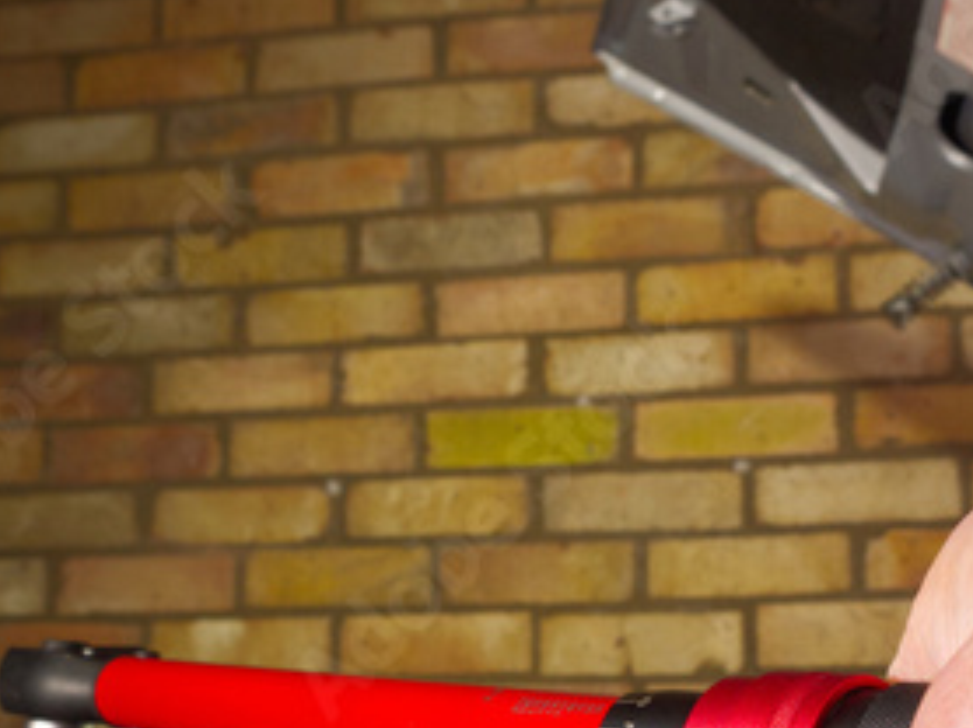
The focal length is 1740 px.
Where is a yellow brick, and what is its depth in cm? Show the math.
Location: (859, 491)
Edges: (757, 495), (960, 488)
Size in the image = sqrt((960 - 757)^2 + (495 - 488)^2) = 203 px
Real size ≈ 19.7 cm
Distance from the camera = focal length * real size / size in the image = 1740 * 19.7 / 203 = 168.9 cm
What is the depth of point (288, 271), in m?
1.814
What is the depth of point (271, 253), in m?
1.820
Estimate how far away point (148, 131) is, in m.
1.857
